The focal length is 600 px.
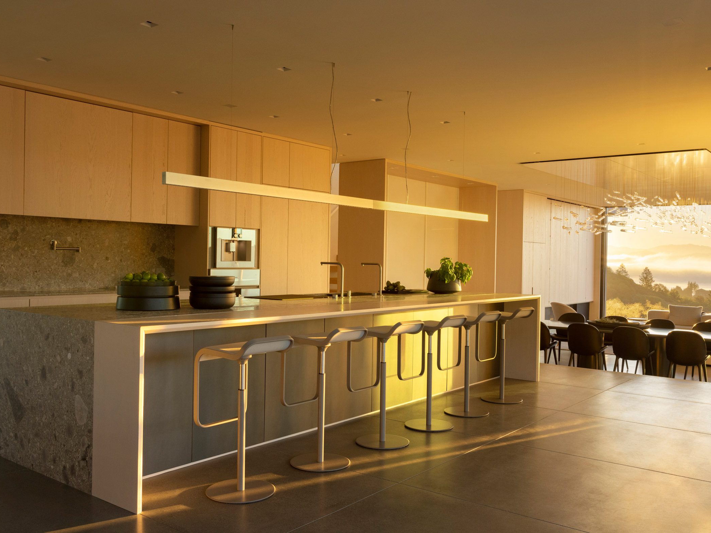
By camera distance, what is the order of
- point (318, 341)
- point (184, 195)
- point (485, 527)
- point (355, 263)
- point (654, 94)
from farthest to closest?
point (355, 263) → point (184, 195) → point (654, 94) → point (318, 341) → point (485, 527)

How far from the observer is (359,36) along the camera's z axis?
3.93 metres

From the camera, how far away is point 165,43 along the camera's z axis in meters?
4.12

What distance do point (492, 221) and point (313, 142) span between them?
4.40m

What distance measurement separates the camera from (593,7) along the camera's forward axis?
133 inches

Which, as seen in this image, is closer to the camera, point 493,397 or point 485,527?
point 485,527

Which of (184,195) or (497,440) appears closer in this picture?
(497,440)

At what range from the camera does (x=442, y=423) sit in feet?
14.6

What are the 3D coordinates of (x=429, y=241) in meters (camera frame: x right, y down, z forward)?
(1.25, -0.42, 10.16)

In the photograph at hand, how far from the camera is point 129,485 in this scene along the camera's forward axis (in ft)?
9.18

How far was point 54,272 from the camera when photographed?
5703 mm

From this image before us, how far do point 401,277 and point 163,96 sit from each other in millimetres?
4996

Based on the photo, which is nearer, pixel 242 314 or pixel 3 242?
pixel 242 314

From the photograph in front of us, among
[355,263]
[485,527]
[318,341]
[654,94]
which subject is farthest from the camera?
[355,263]

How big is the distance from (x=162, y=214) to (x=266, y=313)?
2984 mm

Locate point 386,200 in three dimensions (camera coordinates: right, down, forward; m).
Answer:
(0.47, -0.99, 9.04)

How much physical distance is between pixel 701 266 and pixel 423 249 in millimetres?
7853

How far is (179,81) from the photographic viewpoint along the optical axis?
497 cm

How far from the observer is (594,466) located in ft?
11.6

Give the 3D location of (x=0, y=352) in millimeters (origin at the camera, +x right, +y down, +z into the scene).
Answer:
(-2094, 508, 3567)

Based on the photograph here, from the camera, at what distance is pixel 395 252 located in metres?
9.22

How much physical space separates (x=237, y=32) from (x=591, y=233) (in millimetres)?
12438

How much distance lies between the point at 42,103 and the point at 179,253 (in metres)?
2.07
